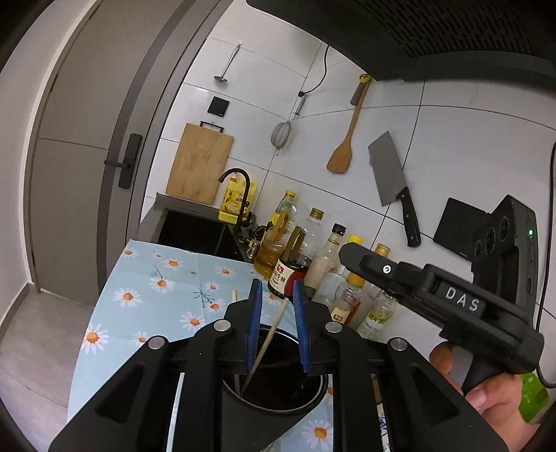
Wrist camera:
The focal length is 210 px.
depth of the blue daisy cloth at (156,296) relative to the black utensil cup at (278,412), how much more
Answer in cm.
Answer: 27
depth of the black sink at (195,233) relative to the hanging cleaver at (391,170), how much more
Answer in cm.
Answer: 57
depth of the cutting board at (200,163) relative to the spot at (359,207), how much more
Answer in cm.
Answer: 44
